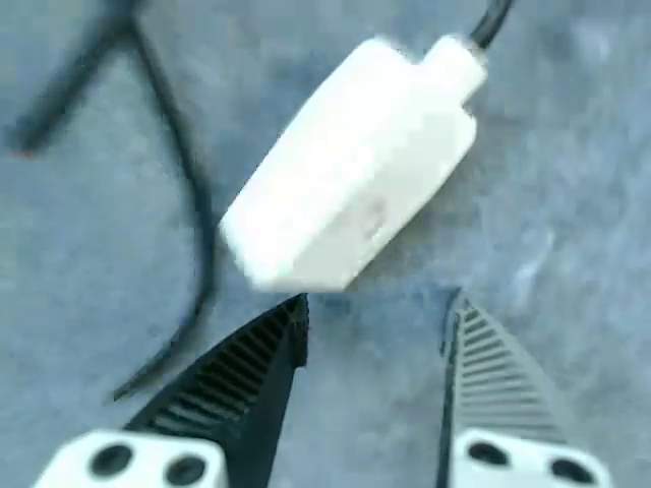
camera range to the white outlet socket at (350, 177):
4 inches.
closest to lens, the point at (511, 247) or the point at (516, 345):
The point at (516, 345).
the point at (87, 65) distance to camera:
5 inches.
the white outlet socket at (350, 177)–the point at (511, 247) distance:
2 inches.
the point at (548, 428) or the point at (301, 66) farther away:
The point at (301, 66).
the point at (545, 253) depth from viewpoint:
5 inches.
